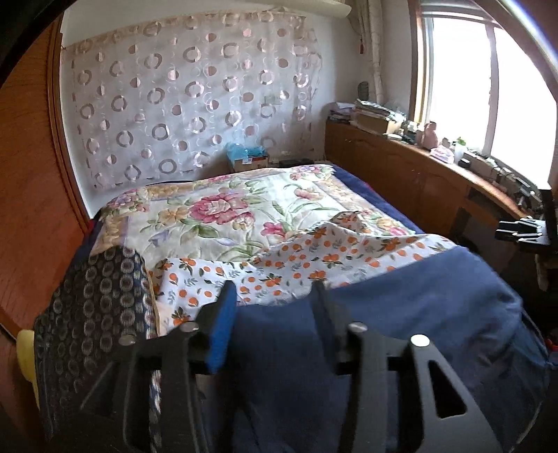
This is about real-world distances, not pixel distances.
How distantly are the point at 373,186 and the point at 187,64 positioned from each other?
70.97 inches

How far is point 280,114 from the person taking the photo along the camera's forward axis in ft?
5.596

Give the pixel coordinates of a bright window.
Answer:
[488,87]

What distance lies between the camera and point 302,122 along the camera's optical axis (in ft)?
5.966

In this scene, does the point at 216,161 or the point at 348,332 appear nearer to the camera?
the point at 348,332

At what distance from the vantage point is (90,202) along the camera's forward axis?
1445 mm

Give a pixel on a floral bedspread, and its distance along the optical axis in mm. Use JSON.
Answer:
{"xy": [216, 216], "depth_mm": 821}

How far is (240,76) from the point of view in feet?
4.582

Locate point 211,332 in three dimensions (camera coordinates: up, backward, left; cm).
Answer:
(-3.7, -7.3, 2.4)

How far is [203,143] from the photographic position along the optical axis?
162.3 centimetres

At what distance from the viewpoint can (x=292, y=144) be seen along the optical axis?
6.274 feet

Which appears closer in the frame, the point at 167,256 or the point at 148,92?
the point at 167,256

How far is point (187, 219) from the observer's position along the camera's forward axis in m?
0.799

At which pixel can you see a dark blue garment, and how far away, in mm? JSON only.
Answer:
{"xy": [401, 314], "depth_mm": 221}

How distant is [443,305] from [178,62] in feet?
6.424

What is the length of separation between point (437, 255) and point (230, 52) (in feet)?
6.164

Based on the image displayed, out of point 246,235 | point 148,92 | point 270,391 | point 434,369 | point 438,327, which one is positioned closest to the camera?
point 434,369

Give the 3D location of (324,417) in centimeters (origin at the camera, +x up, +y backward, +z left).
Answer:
(-15.9, -13.4, -4.4)

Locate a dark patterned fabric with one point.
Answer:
(94, 296)

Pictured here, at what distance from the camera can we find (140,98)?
1189 mm

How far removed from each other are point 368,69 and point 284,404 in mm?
2392
